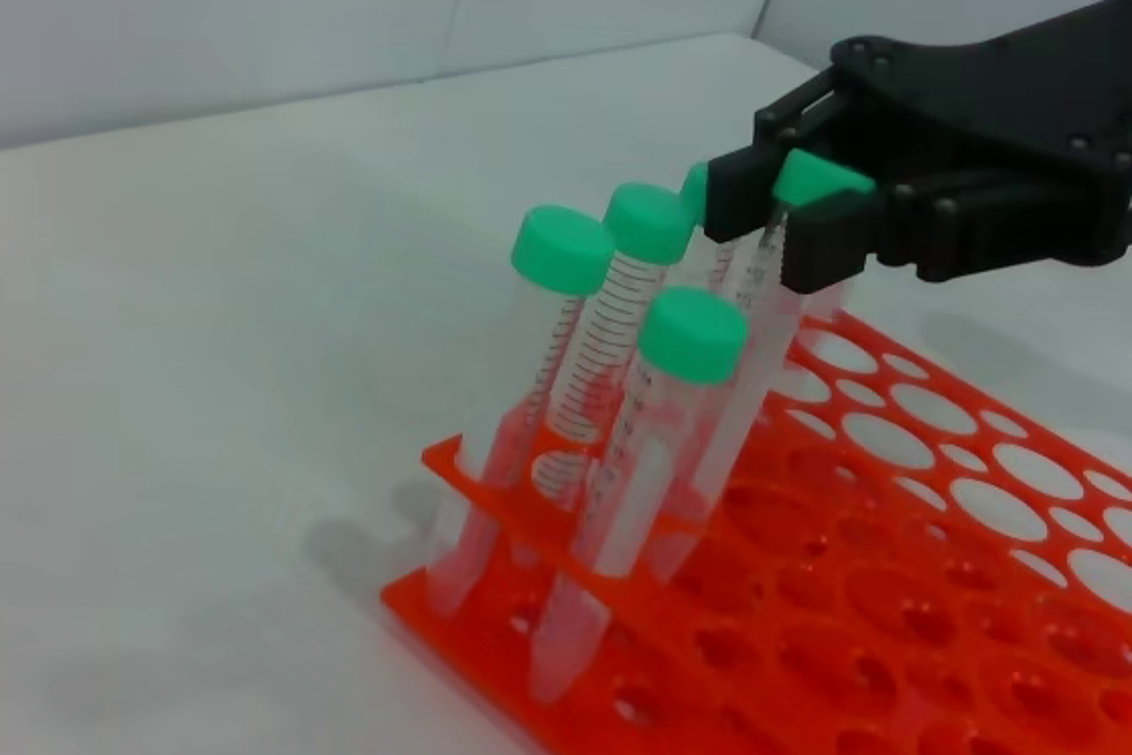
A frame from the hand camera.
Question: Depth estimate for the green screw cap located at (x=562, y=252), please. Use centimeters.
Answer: Approx. 25.3 cm

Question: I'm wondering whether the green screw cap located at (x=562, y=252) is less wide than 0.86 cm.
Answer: No

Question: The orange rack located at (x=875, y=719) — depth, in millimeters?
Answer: Approx. 264 mm

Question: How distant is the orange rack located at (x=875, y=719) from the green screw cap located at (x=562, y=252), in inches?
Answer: Approx. 4.7 in

